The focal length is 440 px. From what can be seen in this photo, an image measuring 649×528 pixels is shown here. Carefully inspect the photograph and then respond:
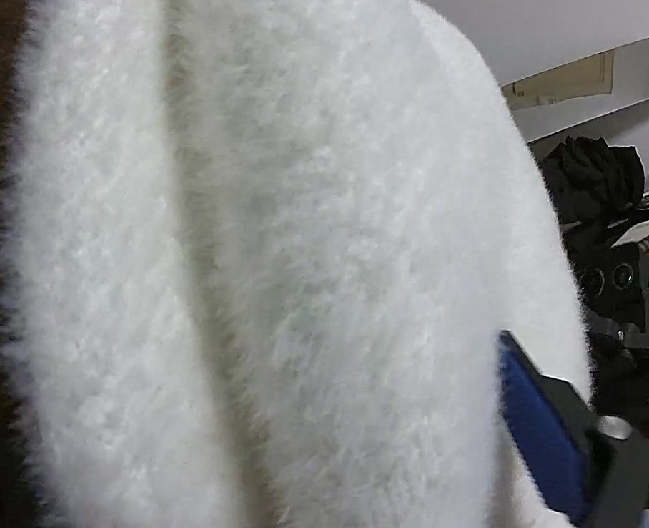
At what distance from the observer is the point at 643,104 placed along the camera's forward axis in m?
1.73

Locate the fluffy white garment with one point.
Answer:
(290, 204)

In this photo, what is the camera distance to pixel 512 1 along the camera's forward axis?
185.1 cm

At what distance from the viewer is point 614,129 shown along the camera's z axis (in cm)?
184.6

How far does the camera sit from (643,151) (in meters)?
1.81

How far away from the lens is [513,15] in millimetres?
1879

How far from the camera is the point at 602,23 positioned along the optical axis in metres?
1.68

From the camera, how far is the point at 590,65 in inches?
69.24
